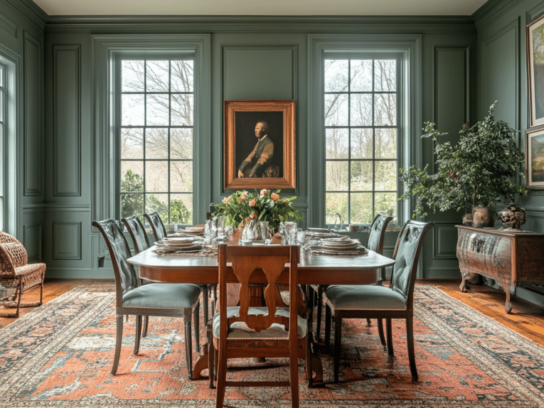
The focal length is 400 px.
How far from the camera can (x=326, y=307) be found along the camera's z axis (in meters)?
2.60

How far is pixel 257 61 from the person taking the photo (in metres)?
5.30

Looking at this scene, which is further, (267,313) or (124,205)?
(124,205)

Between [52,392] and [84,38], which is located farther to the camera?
[84,38]

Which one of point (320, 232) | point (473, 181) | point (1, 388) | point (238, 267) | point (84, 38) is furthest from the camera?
point (84, 38)

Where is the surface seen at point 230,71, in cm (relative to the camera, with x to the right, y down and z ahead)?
(-55, -176, 529)

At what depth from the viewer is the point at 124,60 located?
17.9 feet

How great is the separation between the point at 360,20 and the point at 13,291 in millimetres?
5418

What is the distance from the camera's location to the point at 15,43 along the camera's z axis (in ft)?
15.1

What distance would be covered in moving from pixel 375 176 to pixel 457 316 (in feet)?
7.69

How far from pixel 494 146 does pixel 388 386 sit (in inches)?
124

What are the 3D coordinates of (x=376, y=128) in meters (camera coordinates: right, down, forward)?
(1.44, -1.05, 5.58)

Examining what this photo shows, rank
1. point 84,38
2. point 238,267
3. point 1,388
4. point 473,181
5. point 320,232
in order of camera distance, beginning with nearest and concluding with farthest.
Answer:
point 238,267 → point 1,388 → point 320,232 → point 473,181 → point 84,38

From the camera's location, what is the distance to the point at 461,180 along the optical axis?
446cm

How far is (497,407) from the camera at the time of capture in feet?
6.94

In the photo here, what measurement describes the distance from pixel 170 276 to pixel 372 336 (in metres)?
1.84

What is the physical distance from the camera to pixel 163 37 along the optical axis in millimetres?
5267

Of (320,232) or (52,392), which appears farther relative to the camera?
(320,232)

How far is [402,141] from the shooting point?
18.3 ft

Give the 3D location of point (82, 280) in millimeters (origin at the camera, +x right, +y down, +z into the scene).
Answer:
(-2514, 1012, 5204)

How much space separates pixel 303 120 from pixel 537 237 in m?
2.93

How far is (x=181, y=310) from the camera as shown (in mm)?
2405

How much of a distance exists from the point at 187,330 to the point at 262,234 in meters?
0.87
